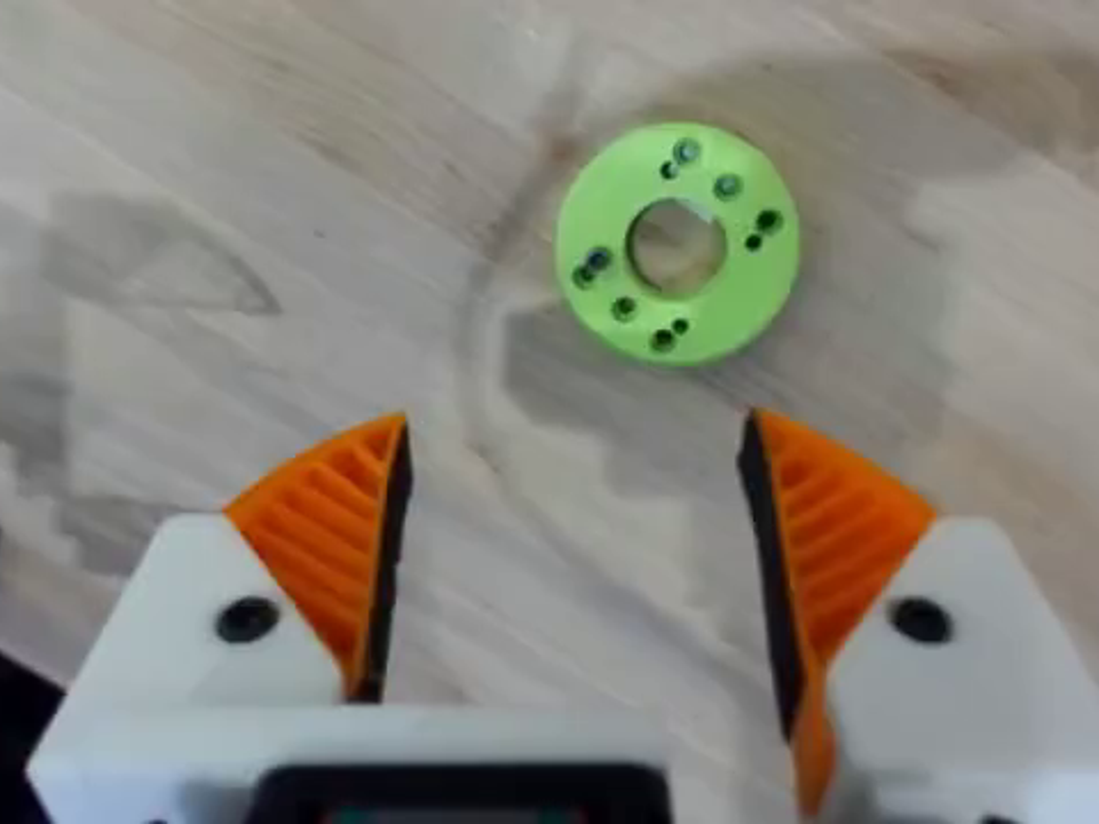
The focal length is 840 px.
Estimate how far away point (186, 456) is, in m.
0.384
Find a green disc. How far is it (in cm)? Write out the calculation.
Location: (676, 161)
Edge pixels: (677, 124), (677, 365)
Size in pixels = 365 - 124 = 241 px
Actual size ≈ 8.7 cm
Depth = focal length · actual size / size in pixels = 840 · 8.7 / 241 = 30.3 cm
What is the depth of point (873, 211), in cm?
31.1
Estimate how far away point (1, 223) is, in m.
0.365
